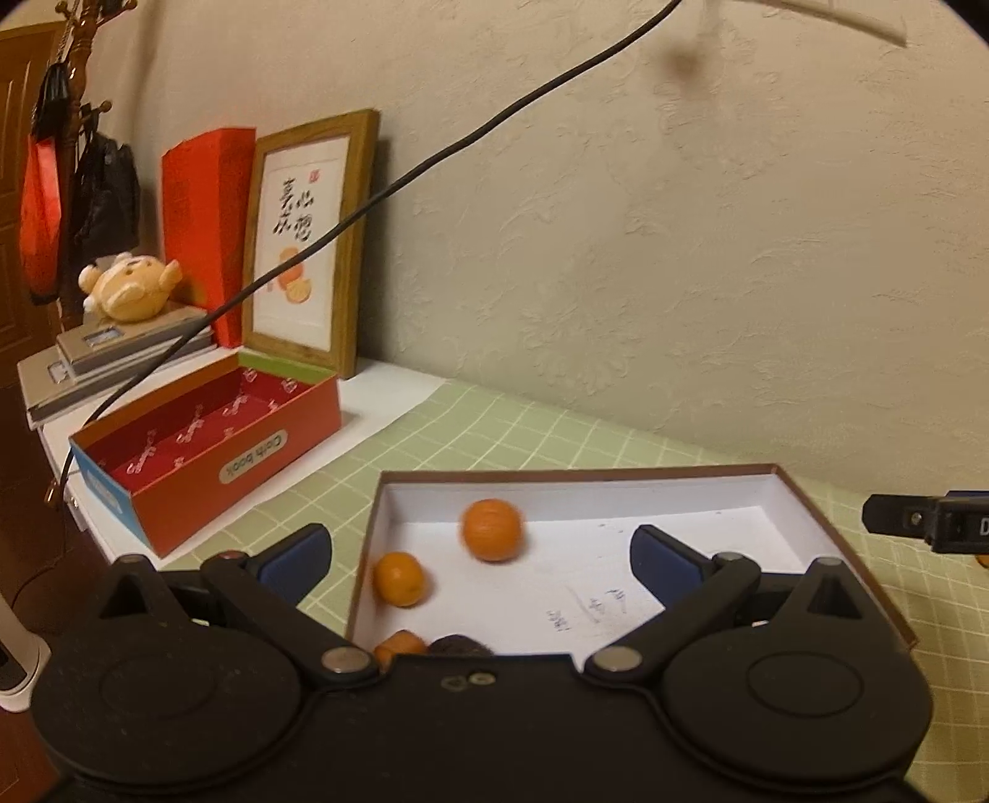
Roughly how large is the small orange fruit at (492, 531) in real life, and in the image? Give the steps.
Actual size ≈ 4.1 cm
Endpoints: (492, 499), (492, 561)
Size in pixels = 561 - 499 = 62 px
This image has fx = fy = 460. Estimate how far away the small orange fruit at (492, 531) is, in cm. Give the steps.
Depth = focal length * actual size / size in pixels = 460 * 4.1 / 62 = 30.4 cm
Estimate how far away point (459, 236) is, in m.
0.51
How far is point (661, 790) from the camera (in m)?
0.04
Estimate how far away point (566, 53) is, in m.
0.36
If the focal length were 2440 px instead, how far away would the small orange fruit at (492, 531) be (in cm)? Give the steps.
Depth = focal length * actual size / size in pixels = 2440 * 4.1 / 62 = 161.4 cm
